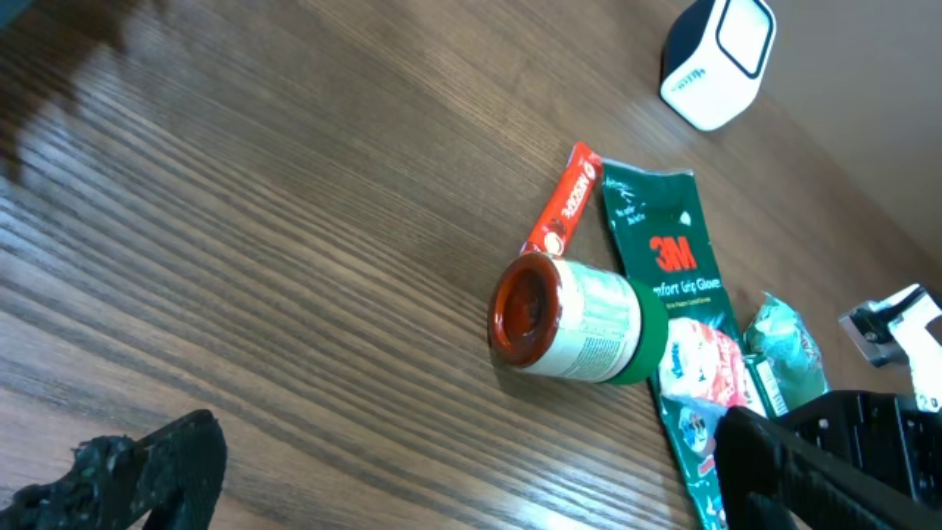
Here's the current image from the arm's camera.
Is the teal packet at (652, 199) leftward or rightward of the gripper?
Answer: Right
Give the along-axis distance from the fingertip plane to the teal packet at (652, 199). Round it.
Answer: 0.31 m
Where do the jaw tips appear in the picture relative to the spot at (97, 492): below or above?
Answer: Above
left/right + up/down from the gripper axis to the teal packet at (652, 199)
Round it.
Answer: Right: 0.15 m; down: 0.05 m
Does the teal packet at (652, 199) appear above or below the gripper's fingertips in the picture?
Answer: Above
